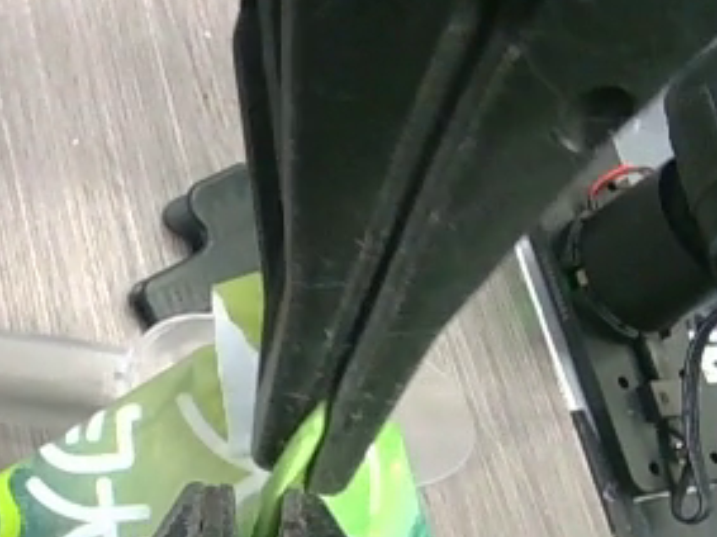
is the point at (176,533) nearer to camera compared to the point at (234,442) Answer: yes
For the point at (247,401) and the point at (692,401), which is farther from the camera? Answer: the point at (692,401)
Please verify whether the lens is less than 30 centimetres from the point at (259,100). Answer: yes
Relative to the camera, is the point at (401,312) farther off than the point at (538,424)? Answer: no
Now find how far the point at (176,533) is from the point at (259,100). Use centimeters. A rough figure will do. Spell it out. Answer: eight centimetres
